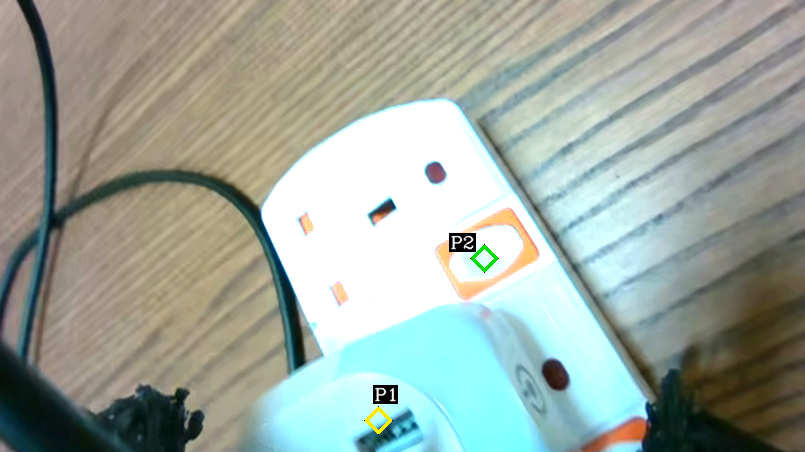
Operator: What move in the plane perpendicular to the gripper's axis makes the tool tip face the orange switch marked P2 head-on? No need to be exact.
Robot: right: 2cm, up: 2cm
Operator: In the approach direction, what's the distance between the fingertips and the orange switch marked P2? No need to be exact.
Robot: 3cm
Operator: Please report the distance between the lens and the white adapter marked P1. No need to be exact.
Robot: 8cm
